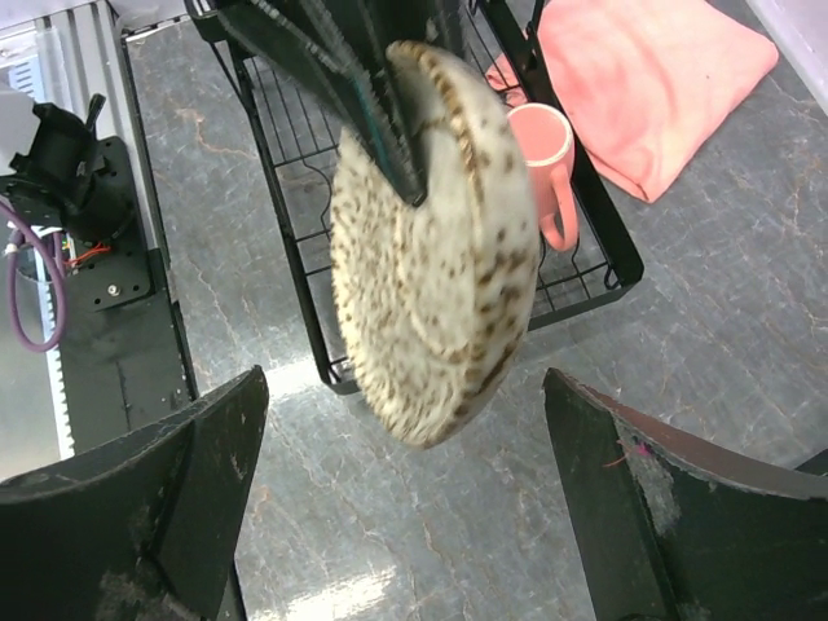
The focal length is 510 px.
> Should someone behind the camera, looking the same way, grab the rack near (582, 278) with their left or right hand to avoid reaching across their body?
right
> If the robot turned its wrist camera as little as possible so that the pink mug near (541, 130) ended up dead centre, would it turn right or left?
right
